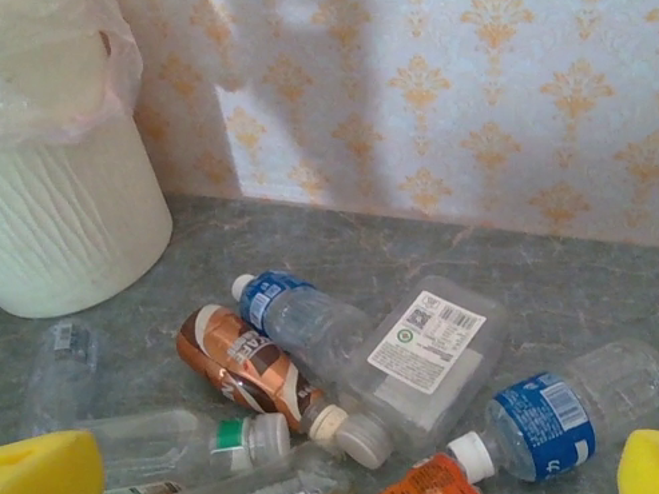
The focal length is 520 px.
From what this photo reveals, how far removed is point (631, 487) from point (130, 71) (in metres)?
0.500

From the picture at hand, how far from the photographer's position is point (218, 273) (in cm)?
58.9

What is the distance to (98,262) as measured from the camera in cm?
53.6

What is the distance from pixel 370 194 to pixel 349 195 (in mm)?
29

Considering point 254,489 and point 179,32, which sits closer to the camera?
point 254,489

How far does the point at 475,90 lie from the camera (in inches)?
18.93

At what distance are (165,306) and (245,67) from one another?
0.884 ft

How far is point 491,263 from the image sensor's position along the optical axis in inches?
20.70

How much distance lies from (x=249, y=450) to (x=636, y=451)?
0.330m

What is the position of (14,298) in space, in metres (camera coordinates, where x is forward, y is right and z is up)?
(0.531, -0.313, -0.051)

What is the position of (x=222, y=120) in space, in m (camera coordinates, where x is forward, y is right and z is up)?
(0.631, -0.126, 0.150)

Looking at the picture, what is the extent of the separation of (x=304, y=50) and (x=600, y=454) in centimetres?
44.3

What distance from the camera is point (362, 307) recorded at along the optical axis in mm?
513

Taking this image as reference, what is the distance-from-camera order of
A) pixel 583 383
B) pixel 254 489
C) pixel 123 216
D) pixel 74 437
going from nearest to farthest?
pixel 74 437, pixel 583 383, pixel 254 489, pixel 123 216

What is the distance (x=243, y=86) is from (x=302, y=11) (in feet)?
0.388

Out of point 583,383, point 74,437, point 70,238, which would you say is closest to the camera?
point 74,437

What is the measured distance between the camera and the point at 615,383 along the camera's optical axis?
0.340 m

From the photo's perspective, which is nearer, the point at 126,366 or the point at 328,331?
the point at 328,331

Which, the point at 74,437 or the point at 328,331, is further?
the point at 328,331

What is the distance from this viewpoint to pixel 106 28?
1.483 feet

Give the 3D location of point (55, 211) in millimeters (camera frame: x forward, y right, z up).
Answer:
(475, -243, 31)

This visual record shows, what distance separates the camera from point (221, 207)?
0.683 meters

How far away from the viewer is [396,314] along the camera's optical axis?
43.5cm
